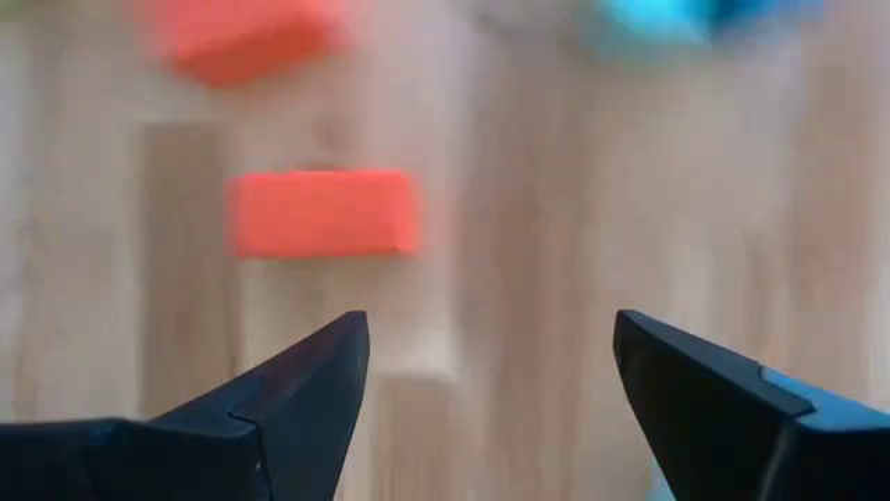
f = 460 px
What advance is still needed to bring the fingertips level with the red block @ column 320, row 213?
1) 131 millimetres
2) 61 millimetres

2

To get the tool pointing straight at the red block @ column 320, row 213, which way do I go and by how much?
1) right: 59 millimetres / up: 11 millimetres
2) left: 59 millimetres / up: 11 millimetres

2

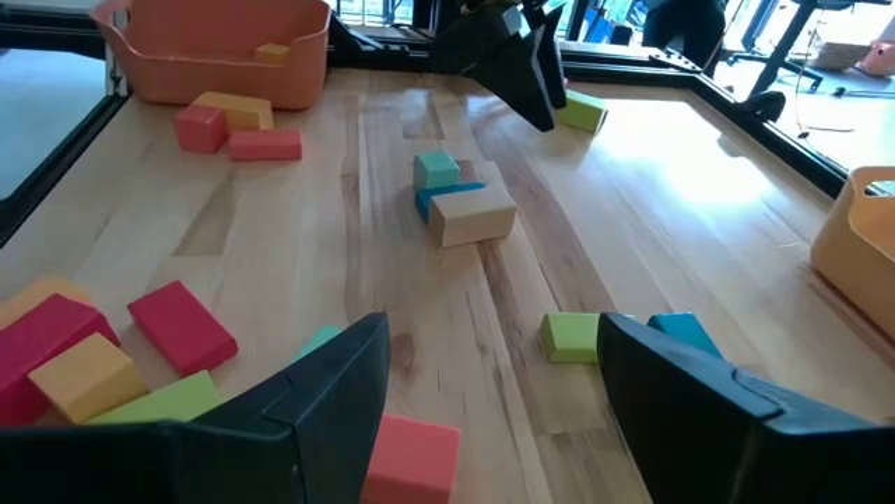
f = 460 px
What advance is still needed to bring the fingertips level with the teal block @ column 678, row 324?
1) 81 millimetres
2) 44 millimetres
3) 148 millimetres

3

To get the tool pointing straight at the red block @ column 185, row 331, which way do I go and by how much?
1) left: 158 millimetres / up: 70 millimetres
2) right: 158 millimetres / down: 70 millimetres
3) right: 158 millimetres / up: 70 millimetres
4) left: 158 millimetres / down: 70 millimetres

4

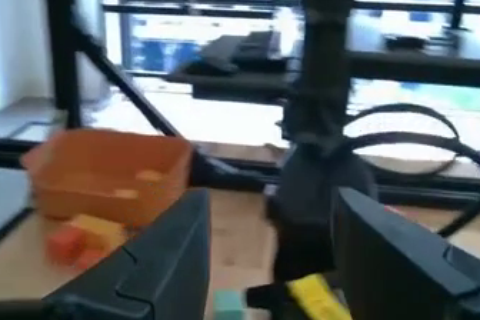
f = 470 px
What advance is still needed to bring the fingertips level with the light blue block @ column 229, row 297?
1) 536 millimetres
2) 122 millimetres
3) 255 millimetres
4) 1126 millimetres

3

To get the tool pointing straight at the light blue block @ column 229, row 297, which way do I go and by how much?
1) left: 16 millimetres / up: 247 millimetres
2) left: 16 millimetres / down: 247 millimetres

2

